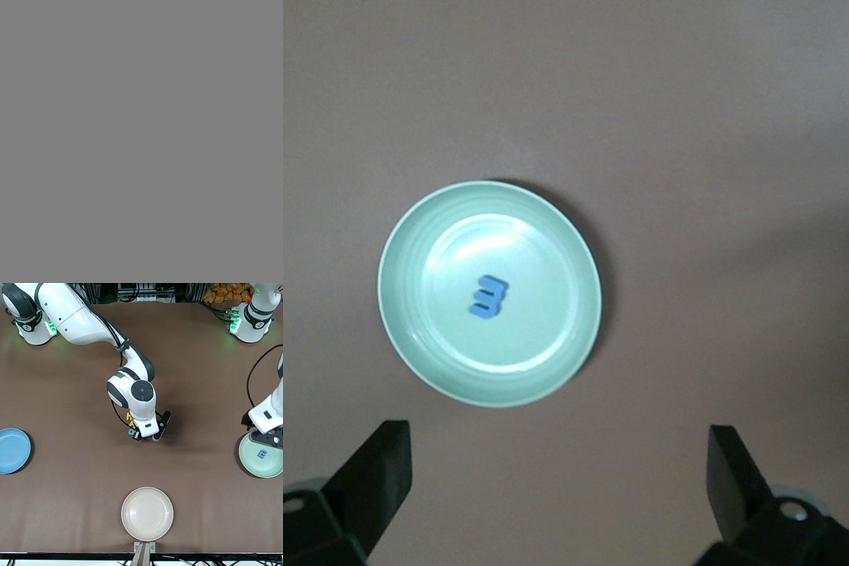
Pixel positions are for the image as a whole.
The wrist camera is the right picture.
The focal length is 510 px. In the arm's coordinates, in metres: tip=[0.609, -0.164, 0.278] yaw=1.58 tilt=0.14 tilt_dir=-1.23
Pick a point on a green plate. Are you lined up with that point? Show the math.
Green plate: at (406, 319)
Where the gripper would land: (622, 286)
Error right in the image ~ -0.196 m
Error up in the image ~ -0.027 m
Image right, in the arm's axes = (cos(yaw), sin(yaw)) = (cos(1.58), sin(1.58)) = (-0.009, 1.000)
Image up, in the arm's axes = (-sin(yaw), cos(yaw)) = (-1.000, -0.009)
Move = error right * image right + error up * image up = -0.196 * (-0.009, 1.000) + (-0.027) * (-1.000, -0.009) = (0.029, -0.196) m
Goal = tip + move = (0.609, -0.164) + (0.029, -0.196) = (0.638, -0.360) m
Distance to move = sqrt(0.029**2 + (-0.196)**2) = 0.198 m
Lined up (within 0.02 m)? 0.198 >= 0.02, so no
